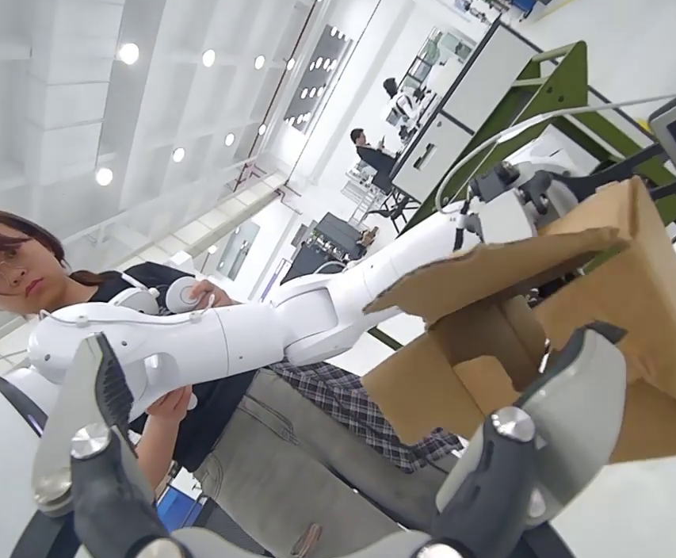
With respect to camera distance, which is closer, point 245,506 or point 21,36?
point 245,506

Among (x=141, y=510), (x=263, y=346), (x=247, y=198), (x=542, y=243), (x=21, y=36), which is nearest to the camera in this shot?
(x=141, y=510)

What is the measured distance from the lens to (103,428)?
0.257 ft

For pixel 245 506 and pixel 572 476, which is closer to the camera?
pixel 572 476

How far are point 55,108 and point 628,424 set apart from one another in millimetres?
4683

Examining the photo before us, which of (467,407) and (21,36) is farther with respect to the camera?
(21,36)

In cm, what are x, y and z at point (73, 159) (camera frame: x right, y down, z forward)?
(-278.5, -127.4, 384.3)

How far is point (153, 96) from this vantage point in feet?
14.03

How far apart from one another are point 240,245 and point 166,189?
1.38 m

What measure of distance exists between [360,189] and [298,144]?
151.9 cm

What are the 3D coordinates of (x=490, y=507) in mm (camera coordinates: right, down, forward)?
(26, 39, 62)

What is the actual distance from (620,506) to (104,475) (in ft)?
1.40

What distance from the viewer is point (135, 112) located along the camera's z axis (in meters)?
4.11

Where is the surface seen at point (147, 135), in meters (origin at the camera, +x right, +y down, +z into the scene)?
(-2.291, -1.732, 4.478)

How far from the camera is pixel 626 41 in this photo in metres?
2.07

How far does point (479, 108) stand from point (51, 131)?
13.184ft

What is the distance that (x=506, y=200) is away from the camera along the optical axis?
0.19 m

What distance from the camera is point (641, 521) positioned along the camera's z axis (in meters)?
0.29

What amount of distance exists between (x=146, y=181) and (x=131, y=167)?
1.059 feet

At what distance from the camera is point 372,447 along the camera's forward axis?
688 millimetres

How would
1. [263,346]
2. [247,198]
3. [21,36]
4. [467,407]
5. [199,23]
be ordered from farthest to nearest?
[247,198]
[199,23]
[21,36]
[263,346]
[467,407]

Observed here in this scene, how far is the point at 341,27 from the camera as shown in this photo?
5633 mm

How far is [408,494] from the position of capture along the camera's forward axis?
2.223 feet
